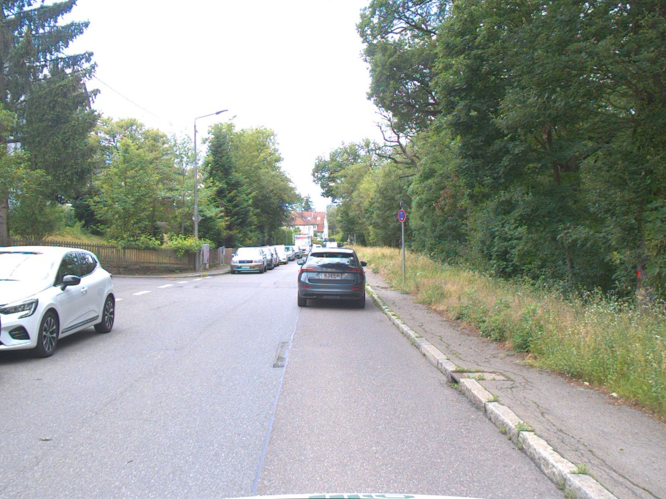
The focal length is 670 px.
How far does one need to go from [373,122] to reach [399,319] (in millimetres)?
49159

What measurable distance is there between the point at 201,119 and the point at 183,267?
7639 millimetres

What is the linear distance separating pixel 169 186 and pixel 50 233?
956cm

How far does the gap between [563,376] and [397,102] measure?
2829 centimetres

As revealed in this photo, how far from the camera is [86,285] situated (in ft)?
34.3

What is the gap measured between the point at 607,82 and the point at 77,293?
937 centimetres

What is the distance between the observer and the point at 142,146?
37.0 meters

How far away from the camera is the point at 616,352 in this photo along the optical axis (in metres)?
7.21

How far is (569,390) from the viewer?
7112 mm

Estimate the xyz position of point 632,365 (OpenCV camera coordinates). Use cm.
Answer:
(275, 102, 621)

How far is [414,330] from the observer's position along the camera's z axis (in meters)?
11.8

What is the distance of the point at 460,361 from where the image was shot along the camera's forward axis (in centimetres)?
861

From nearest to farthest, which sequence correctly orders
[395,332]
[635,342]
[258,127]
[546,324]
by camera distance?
[635,342] < [546,324] < [395,332] < [258,127]

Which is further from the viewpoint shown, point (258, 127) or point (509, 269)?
point (258, 127)

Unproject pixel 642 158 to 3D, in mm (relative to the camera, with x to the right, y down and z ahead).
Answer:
(5912, -1664, 12868)

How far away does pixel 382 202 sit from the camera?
205ft

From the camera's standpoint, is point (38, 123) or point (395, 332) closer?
point (395, 332)

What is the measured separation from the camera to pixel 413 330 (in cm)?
1174

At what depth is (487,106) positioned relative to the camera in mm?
19442

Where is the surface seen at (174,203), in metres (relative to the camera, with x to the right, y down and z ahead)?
(-9.46, -2.63, 40.01)

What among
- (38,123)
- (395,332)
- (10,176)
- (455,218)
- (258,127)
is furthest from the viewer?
(258,127)

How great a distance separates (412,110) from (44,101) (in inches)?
631

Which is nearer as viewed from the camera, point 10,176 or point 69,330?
point 69,330
